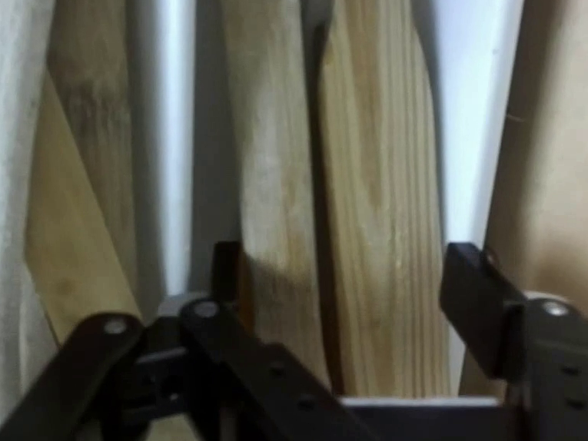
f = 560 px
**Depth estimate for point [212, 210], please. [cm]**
17.4 cm

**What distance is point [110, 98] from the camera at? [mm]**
138 mm

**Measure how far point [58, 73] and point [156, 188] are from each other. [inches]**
1.4 in

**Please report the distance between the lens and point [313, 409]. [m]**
0.086 m

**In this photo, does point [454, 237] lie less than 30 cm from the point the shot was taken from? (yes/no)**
yes

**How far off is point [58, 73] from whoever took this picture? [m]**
0.131 m

